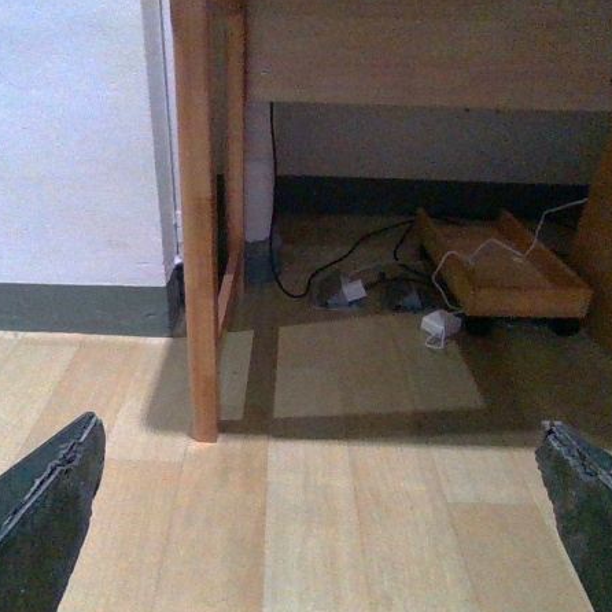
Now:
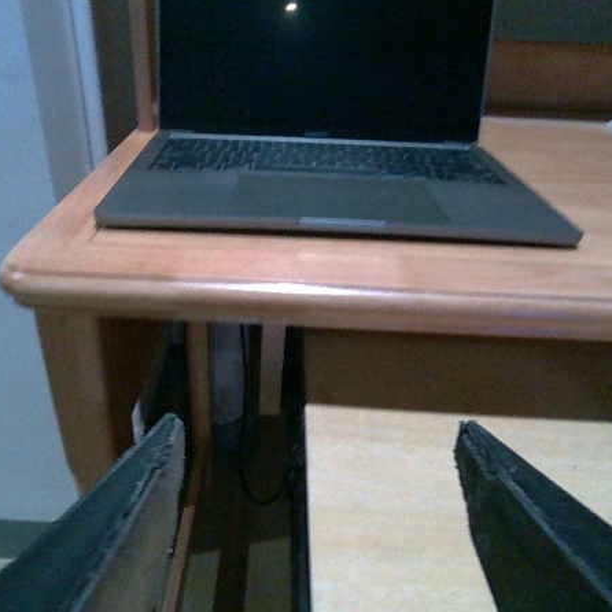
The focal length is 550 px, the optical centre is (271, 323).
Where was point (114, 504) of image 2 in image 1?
on the gripper
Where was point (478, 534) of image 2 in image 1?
on the gripper
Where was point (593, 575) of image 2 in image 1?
on the gripper
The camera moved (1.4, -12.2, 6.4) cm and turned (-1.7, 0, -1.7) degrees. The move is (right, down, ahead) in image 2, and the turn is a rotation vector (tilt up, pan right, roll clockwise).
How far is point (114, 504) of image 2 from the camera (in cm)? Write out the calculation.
Same point in image 1: it moves with the camera, so can't triangulate
Depth by eye ≈ 7.5 cm
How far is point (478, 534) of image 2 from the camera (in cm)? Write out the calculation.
Same point in image 1: it moves with the camera, so can't triangulate
Depth by eye ≈ 9.0 cm
